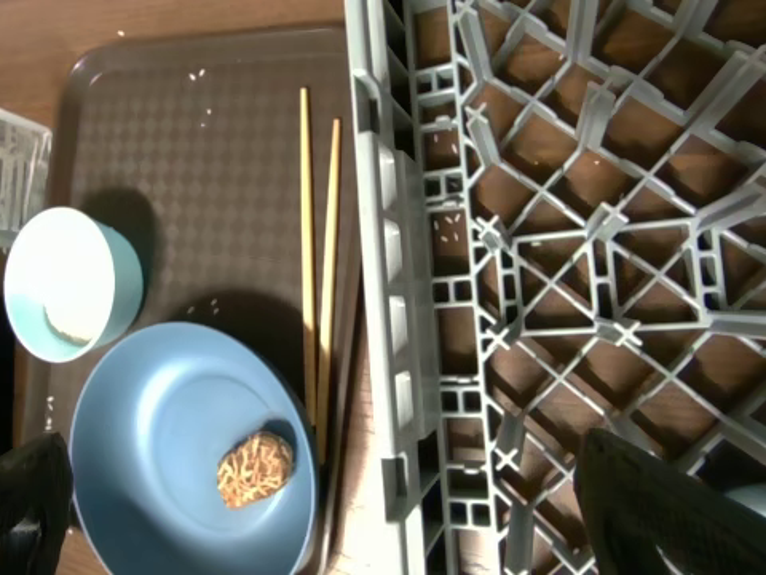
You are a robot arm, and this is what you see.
the small light-blue cup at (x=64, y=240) forward distance from tips along the tool axis - 324 mm
side shift to align with the small light-blue cup - left: 216 mm
